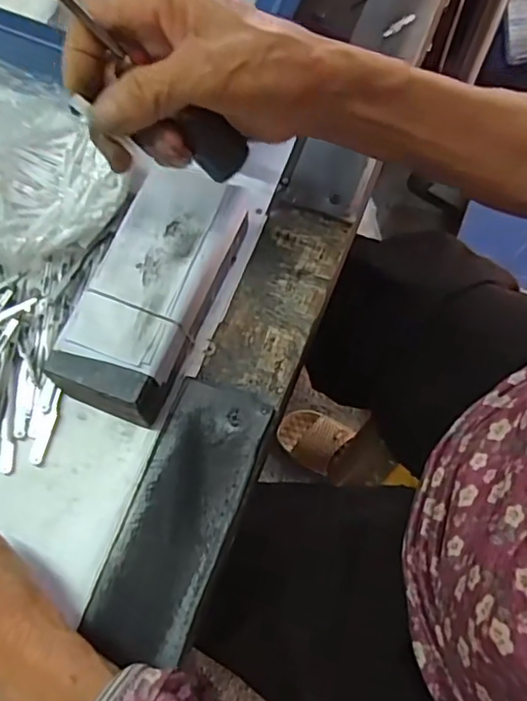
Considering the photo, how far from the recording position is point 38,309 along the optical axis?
366 millimetres

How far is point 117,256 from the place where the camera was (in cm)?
34.0

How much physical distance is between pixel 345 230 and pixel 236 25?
16.8cm

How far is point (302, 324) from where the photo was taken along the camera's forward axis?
0.37 m

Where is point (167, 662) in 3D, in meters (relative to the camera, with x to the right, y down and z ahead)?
(-0.050, 0.159, 0.281)

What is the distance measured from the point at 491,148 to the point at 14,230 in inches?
11.27

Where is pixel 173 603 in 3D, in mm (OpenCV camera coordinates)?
(-48, 135, 295)

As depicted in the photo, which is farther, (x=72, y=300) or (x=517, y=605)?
(x=72, y=300)

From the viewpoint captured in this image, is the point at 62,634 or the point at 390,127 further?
the point at 390,127

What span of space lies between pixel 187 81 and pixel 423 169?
14.0 cm

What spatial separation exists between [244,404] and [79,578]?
13.2 centimetres

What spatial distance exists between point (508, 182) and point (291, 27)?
14.3 centimetres

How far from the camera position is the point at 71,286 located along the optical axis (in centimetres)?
37.7

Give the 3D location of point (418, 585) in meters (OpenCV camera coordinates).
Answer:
(0.094, 0.147, 0.353)

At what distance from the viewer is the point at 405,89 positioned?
28.5 centimetres

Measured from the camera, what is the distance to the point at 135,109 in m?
0.26

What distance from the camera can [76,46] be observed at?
266 millimetres

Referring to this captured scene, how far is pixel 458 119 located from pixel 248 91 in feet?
0.36

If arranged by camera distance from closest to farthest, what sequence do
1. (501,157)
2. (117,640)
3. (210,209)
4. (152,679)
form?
(152,679)
(117,640)
(501,157)
(210,209)

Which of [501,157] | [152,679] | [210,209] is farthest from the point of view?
[210,209]

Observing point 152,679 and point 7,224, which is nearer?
point 152,679

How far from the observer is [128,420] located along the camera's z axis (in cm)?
34.6

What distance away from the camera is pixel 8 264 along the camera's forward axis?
37.9cm
